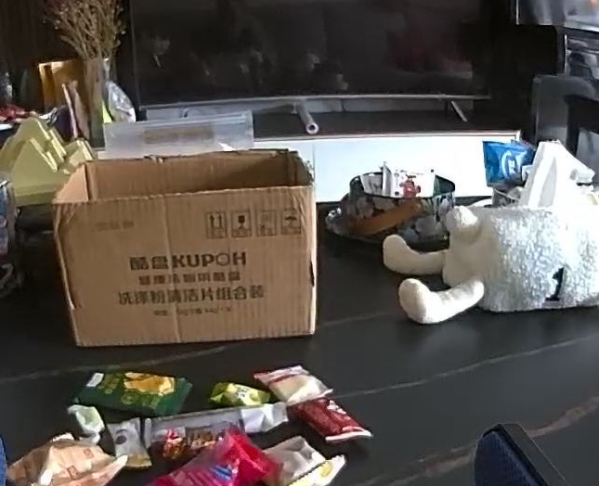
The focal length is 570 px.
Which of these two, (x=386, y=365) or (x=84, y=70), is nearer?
(x=386, y=365)

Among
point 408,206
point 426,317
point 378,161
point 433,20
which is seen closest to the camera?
point 426,317

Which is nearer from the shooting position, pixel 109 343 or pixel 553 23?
pixel 109 343

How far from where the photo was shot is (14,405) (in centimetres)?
43.1

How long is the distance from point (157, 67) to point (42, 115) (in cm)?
43.7

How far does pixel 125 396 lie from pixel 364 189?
471 millimetres

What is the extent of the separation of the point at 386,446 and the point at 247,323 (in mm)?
191

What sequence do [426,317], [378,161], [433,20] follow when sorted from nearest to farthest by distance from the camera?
[426,317] → [378,161] → [433,20]

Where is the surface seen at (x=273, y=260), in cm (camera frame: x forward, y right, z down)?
(51.1, -2.3, 1.5)

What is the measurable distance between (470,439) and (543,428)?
0.07 metres

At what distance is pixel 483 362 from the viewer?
0.50m

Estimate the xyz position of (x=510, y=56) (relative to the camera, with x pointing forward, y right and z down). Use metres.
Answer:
(1.767, 0.719, -0.625)

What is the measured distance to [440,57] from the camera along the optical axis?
6.245 ft

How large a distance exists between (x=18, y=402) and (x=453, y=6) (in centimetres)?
187.2

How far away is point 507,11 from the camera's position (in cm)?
174.2

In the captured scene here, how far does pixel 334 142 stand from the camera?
5.465 ft

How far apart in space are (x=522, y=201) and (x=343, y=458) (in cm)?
38.2

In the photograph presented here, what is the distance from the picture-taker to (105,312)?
509 mm

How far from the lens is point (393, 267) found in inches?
26.90

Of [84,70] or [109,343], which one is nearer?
[109,343]

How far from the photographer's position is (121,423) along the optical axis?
41.1 cm

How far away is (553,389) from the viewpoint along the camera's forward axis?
456 millimetres

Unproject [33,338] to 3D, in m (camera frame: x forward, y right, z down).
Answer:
(0.541, -0.273, 0.099)
